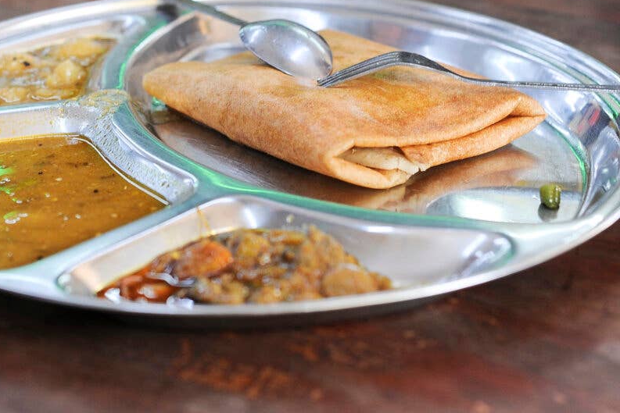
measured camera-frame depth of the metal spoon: 59.9 cm
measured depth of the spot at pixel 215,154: 56.0 cm
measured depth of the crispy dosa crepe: 53.6 cm
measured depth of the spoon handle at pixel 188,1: 66.8 cm
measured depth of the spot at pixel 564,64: 61.1 cm
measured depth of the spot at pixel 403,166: 52.6 cm
